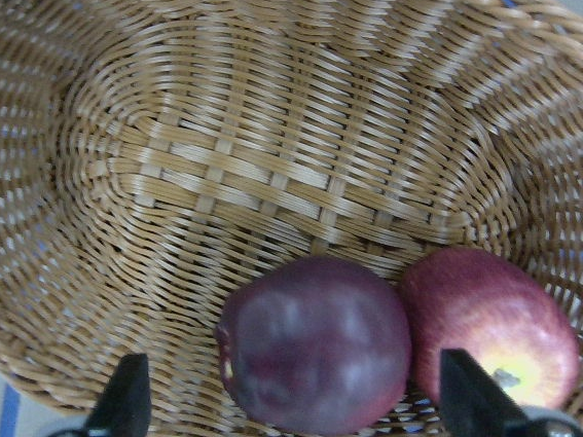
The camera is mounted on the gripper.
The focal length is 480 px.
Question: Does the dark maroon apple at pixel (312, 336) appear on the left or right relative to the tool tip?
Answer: right

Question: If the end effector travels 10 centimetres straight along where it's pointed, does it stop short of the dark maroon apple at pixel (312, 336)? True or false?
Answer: false

